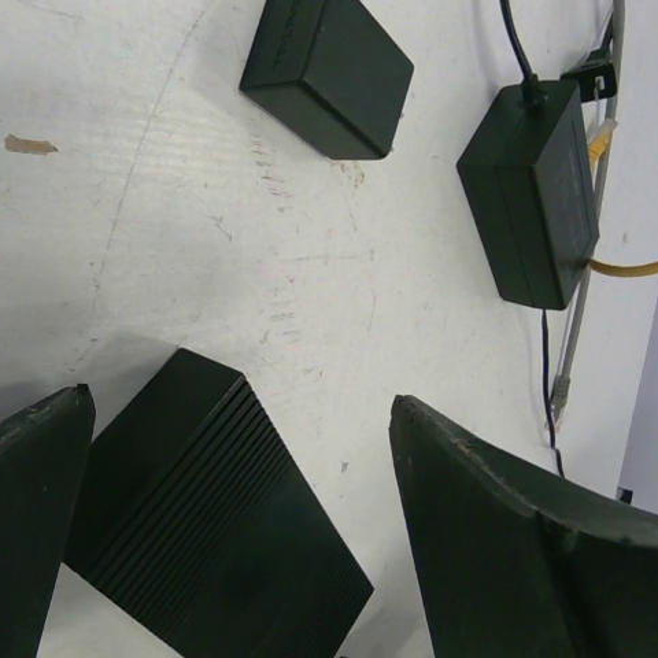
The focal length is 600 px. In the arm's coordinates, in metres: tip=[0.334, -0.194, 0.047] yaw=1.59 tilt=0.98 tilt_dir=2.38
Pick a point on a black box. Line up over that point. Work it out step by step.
Black box: at (328, 67)
Where the gripper would land: (190, 386)
Offset right in the picture ≈ 0.045 m
Offset up in the picture ≈ 0.085 m
Picture right, in the arm's axes = (cos(yaw), sin(yaw)) = (cos(1.59), sin(1.59)) = (-0.019, 1.000)
Picture up, in the arm's axes = (-sin(yaw), cos(yaw)) = (-1.000, -0.019)
Move = offset right · picture right + offset up · picture up = 0.045 · (-0.019, 1.000) + 0.085 · (-1.000, -0.019) = (-0.086, 0.043) m
Goal = tip + move = (0.334, -0.194) + (-0.086, 0.043) = (0.248, -0.151) m
Length of the move = √((-0.086)² + 0.043²) = 0.096 m
Lined up already (within 0.02 m)? 0.096 ≥ 0.02, so no
